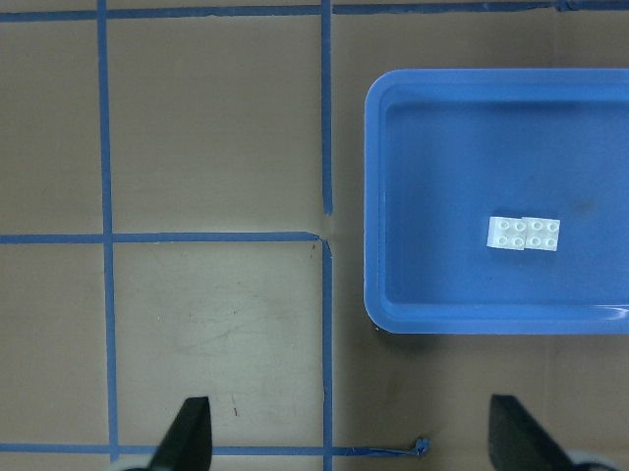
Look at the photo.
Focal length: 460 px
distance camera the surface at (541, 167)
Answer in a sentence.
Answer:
From the viewpoint of this photo, the surface at (541, 167) is 19.0 in away.
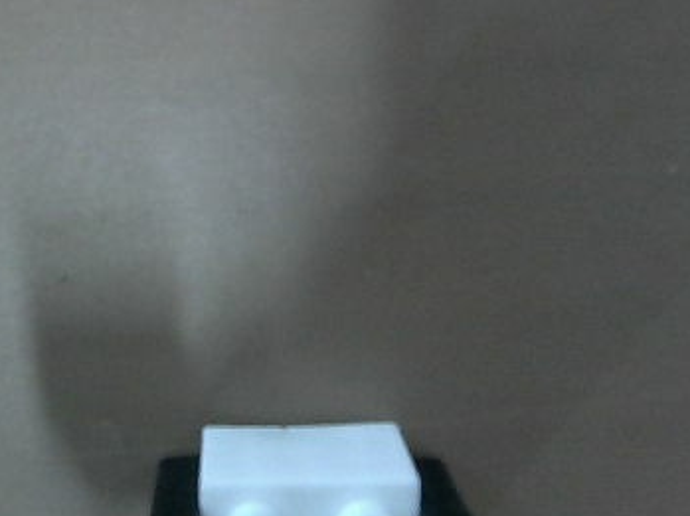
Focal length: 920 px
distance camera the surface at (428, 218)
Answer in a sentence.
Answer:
From the viewpoint of this photo, the surface at (428, 218) is 5.9 in away.
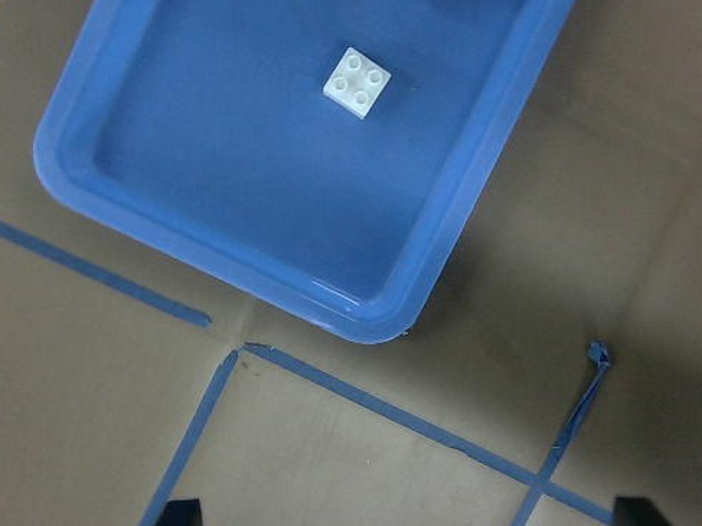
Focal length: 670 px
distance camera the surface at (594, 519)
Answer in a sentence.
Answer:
From the viewpoint of this photo, the surface at (594, 519) is 19.0 in away.
